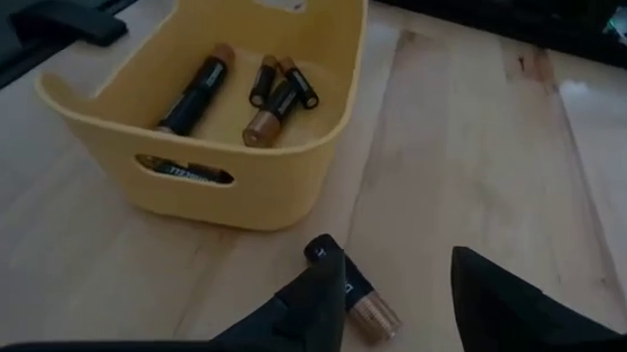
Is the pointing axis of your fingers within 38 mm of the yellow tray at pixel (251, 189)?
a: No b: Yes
a
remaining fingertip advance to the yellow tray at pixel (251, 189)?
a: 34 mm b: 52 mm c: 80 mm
a
